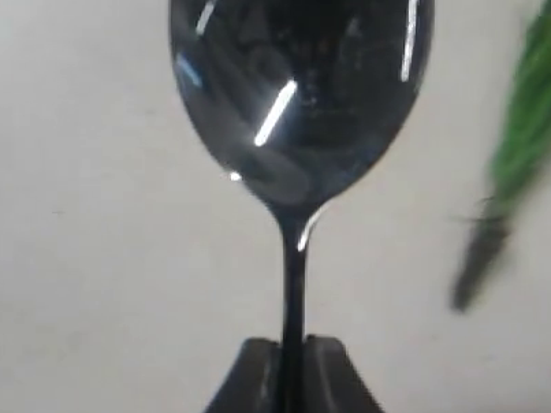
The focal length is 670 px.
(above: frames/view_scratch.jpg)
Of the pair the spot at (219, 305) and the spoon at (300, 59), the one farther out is the spot at (219, 305).
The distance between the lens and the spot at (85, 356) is 229 millimetres.
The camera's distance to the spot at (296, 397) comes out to 107 millimetres.
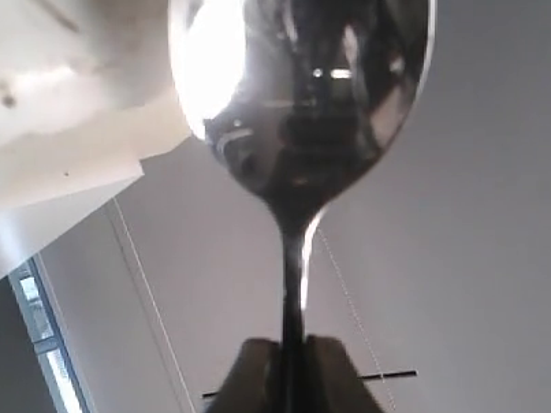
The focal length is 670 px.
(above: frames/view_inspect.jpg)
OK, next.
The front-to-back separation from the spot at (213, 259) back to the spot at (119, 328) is 382 millimetres.
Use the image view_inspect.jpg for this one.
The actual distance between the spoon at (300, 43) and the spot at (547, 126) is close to 626 millimetres.
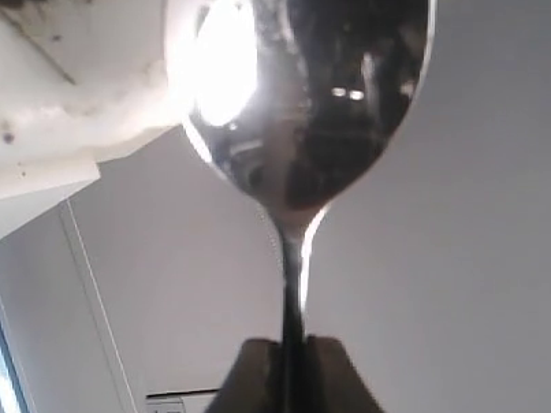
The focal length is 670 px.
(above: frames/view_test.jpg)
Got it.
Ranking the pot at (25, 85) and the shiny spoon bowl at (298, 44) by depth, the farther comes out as the pot.
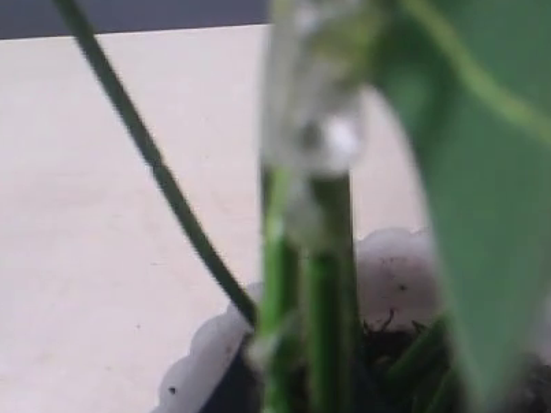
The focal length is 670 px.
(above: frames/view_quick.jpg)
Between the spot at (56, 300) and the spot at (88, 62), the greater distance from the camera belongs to the spot at (88, 62).
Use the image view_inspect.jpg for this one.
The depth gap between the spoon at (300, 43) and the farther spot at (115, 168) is 501 millimetres.
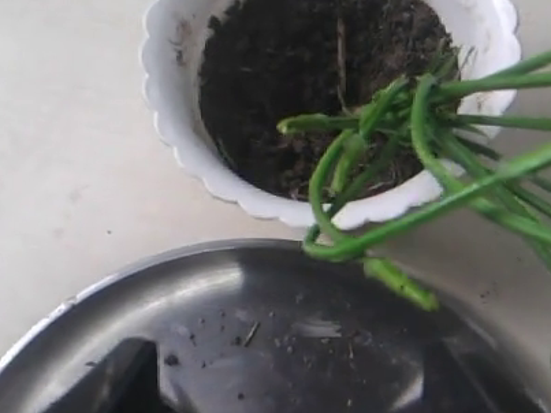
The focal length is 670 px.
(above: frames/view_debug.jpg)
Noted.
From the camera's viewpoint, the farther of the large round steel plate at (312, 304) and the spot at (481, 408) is the large round steel plate at (312, 304).
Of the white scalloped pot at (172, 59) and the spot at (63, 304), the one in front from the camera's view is the white scalloped pot at (172, 59).
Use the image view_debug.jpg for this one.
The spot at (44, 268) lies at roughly 284 millimetres from the camera.
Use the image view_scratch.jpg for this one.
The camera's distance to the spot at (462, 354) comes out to 241 millimetres.
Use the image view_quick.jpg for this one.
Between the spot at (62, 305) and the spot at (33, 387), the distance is 35 millimetres.
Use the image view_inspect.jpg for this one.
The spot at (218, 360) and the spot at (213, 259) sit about 246 millimetres from each other.
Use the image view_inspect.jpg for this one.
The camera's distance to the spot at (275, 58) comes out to 103 millimetres.
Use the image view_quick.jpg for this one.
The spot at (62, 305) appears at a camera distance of 276 millimetres.
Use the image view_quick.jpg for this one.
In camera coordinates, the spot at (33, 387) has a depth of 254 millimetres.
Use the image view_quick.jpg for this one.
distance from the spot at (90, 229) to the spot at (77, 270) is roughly 22 millimetres
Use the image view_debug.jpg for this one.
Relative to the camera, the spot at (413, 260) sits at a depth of 271 millimetres.
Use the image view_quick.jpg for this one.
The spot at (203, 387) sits 152 millimetres from the camera.
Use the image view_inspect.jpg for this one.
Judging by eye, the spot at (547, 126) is 666 millimetres from the camera.
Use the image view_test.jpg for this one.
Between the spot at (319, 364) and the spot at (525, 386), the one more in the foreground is the spot at (319, 364).
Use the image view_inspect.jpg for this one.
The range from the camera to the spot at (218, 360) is 1394 millimetres.
